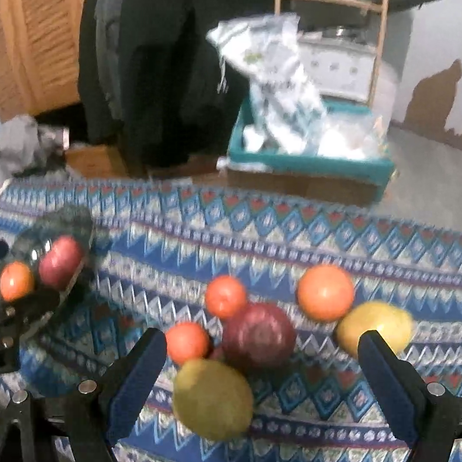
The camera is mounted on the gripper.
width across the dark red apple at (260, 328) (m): 0.067
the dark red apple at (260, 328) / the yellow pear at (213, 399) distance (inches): 2.9
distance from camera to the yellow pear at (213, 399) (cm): 18.3
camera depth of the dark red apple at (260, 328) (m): 0.226
